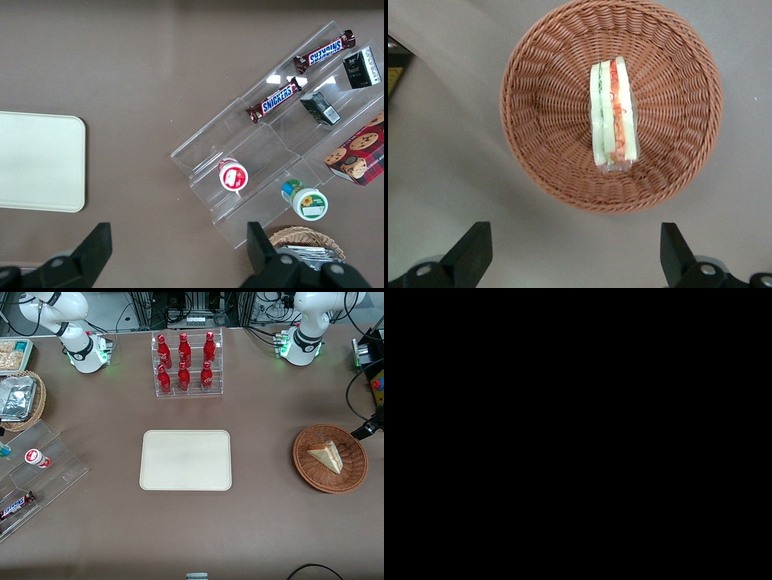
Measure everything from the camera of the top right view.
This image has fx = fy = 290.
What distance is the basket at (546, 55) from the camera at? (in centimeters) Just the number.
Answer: 40.1
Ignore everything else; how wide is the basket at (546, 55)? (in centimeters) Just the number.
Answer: 28.9
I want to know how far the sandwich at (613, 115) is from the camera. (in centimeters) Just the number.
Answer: 33.8
